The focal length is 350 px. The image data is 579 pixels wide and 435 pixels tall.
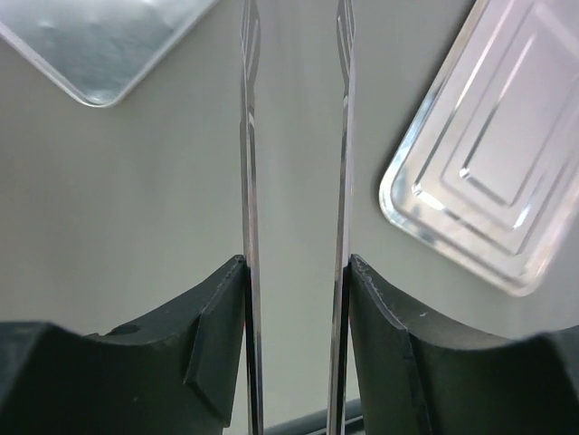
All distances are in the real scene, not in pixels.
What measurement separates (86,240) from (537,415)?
31.1cm

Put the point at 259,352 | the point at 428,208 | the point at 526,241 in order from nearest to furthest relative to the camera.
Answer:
the point at 259,352, the point at 428,208, the point at 526,241

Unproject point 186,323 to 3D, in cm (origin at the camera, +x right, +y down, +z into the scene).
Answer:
(-2.4, 2.4, 7.8)

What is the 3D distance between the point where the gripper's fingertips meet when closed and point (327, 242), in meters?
0.197

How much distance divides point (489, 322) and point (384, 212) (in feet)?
0.692

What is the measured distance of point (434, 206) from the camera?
372 mm

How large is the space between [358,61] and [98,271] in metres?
0.292

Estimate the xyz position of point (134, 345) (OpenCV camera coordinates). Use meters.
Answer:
(-0.023, 0.018, 0.050)

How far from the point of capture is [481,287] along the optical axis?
0.410 m

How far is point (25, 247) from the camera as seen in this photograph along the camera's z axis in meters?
0.270

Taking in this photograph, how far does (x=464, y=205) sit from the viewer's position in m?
0.384

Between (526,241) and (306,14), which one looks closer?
(306,14)

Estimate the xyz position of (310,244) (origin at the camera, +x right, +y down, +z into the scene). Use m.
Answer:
(0.016, 0.025, 0.339)

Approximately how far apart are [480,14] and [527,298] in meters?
0.332

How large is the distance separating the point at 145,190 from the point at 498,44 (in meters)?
0.380

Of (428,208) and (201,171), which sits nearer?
(201,171)

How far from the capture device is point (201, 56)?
285 mm

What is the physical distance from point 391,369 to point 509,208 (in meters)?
0.400

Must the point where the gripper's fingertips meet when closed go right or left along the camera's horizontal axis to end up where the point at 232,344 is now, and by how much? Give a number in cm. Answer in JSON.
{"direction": "left", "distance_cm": 2.1}

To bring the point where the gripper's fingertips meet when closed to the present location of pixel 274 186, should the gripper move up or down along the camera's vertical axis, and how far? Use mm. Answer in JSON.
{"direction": "up", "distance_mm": 48}

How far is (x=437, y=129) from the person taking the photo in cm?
35.9

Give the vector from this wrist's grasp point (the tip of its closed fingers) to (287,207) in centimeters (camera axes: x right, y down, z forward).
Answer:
(-0.7, -2.9, 17.7)

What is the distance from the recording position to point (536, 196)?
41.3cm

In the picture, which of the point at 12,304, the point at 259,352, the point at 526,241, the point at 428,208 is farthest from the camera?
the point at 526,241

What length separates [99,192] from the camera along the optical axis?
0.279 meters

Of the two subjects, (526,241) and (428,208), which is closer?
(428,208)

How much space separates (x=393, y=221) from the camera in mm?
353
